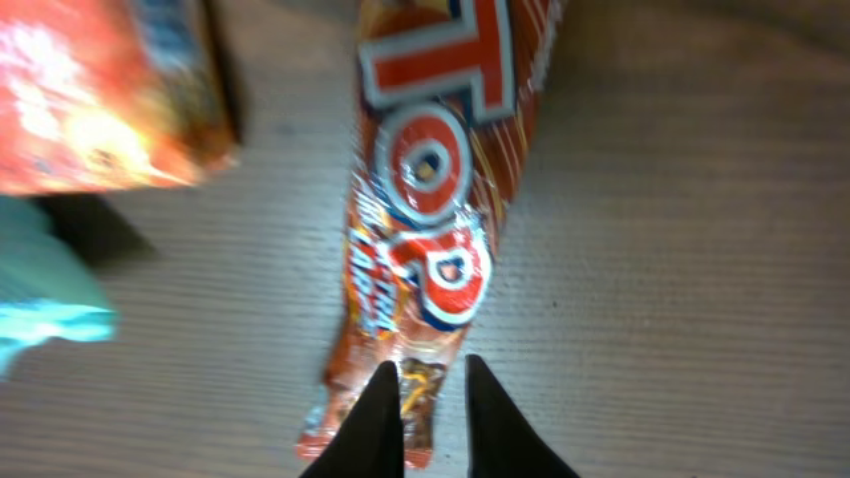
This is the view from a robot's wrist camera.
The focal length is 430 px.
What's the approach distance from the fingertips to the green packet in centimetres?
3.0
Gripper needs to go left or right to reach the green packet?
left
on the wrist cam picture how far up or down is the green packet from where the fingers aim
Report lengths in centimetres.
up 0.3
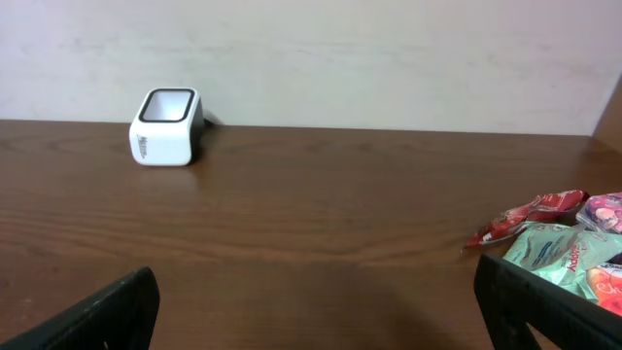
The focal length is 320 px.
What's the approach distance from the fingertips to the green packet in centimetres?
16.6
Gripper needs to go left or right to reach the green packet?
right
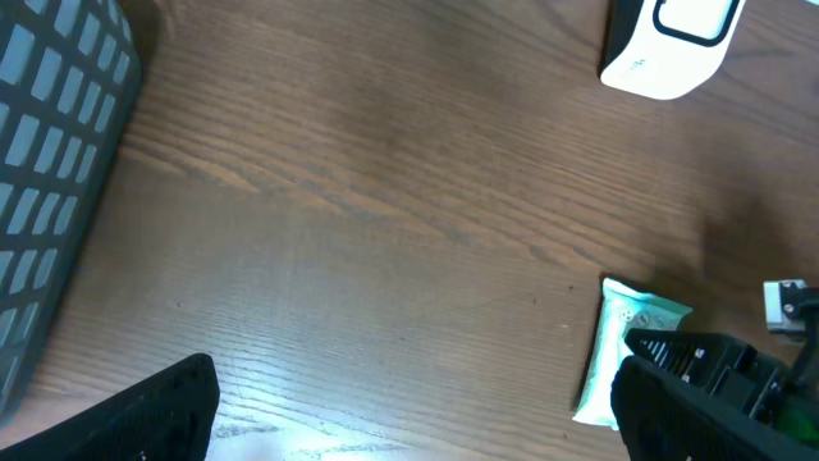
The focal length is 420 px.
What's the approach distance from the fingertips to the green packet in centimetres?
25.0
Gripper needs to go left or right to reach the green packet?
right
